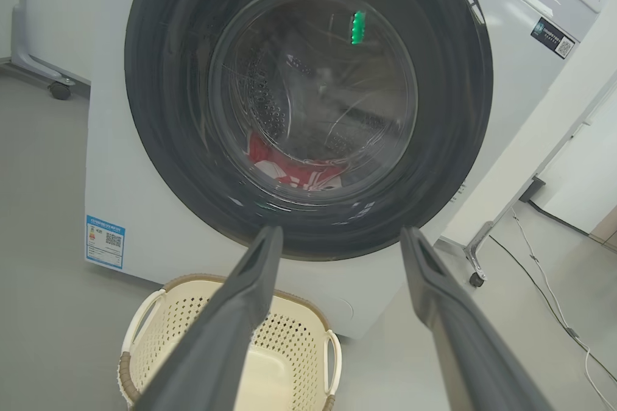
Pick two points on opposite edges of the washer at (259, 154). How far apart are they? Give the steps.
True size ~ 62.7 cm
Endpoints: (86, 154), (499, 154)
Size in the image = 499 - 86 = 413 px
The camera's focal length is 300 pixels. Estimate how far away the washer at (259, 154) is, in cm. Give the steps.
Distance from the camera = focal length * true size / size in the image = 300 * 62.7 / 413 = 45.5 cm
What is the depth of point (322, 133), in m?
0.502
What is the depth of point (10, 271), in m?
0.486
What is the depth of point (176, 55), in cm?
36.5
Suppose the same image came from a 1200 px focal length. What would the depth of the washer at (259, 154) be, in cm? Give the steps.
Distance from the camera = focal length * true size / size in the image = 1200 * 62.7 / 413 = 182.2 cm
